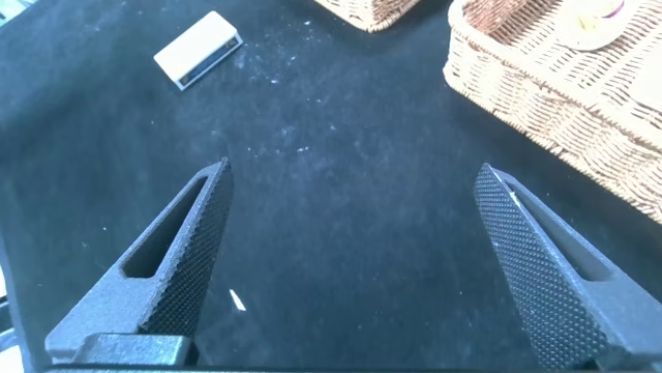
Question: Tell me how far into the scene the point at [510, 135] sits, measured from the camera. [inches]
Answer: 11.1

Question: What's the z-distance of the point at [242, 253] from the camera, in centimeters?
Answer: 29.5

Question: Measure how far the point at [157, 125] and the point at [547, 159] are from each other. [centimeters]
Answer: 39.7

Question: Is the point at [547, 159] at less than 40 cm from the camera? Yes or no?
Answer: yes

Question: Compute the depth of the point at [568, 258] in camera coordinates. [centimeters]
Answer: 8.7

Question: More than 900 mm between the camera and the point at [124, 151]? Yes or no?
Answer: no

